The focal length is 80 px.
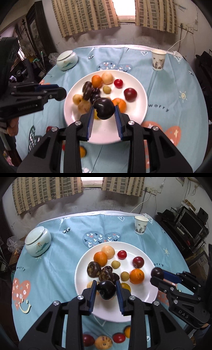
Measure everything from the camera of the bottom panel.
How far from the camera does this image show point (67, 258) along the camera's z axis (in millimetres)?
266

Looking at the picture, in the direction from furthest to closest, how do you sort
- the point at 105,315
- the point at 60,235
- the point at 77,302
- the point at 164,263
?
the point at 60,235, the point at 164,263, the point at 105,315, the point at 77,302

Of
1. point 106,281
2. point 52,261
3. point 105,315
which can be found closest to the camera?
point 106,281

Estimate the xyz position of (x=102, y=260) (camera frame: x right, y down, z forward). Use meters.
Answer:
(-0.011, -0.003, 0.231)

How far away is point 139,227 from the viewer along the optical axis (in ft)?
1.12

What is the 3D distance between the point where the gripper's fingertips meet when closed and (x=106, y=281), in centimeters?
0.7

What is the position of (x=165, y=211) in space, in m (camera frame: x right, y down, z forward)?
(0.824, -0.693, 0.753)

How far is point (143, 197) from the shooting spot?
0.72 meters

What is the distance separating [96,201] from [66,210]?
14.08 inches

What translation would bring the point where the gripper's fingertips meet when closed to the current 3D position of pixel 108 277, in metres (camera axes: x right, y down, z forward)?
(0.006, 0.004, 0.058)

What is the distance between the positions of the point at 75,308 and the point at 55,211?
1.06 metres

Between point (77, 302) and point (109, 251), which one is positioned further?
point (109, 251)

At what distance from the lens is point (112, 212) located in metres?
0.46

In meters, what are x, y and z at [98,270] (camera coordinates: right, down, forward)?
(-0.021, 0.024, 0.216)

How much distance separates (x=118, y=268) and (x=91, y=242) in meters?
0.15

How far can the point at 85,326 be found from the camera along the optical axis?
0.16 meters

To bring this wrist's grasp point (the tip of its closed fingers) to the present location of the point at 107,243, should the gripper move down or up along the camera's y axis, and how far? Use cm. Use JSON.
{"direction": "up", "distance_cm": 9.7}

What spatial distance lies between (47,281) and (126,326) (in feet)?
0.91

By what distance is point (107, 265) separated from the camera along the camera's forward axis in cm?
26.2

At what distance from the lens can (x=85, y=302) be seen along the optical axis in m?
0.07

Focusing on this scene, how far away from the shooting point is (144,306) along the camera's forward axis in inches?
2.67

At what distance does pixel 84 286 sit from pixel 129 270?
0.15 m

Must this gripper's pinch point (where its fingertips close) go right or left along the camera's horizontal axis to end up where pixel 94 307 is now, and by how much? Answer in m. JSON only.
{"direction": "left", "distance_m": 0.028}

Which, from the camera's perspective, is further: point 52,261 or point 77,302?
point 52,261

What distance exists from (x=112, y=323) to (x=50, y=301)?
0.19m

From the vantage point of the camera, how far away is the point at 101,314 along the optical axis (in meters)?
0.17
